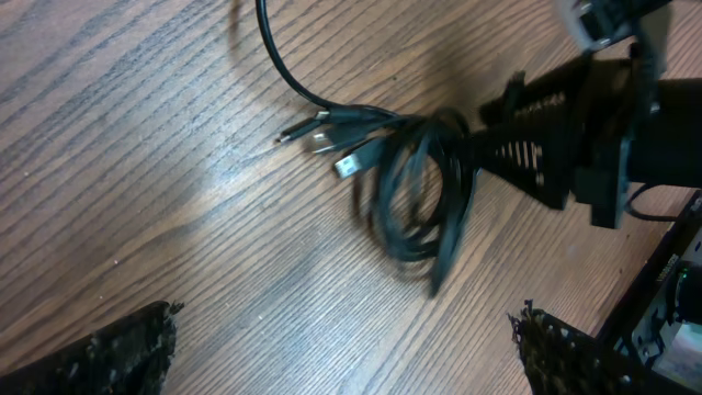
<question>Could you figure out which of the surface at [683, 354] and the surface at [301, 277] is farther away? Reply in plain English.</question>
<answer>I'd go with the surface at [683, 354].</answer>
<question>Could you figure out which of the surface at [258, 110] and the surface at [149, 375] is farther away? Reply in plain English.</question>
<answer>I'd go with the surface at [258, 110].</answer>
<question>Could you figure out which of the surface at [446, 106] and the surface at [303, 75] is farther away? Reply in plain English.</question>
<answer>I'd go with the surface at [446, 106].</answer>
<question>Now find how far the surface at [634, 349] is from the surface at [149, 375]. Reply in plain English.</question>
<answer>I'd say 45.5 cm.</answer>
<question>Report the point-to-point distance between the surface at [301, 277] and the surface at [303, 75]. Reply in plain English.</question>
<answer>The distance is about 13.2 cm.</answer>
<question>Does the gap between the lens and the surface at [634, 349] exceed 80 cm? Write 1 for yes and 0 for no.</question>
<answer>0</answer>
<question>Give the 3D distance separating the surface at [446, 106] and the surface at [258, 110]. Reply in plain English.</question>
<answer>roughly 14.8 cm</answer>
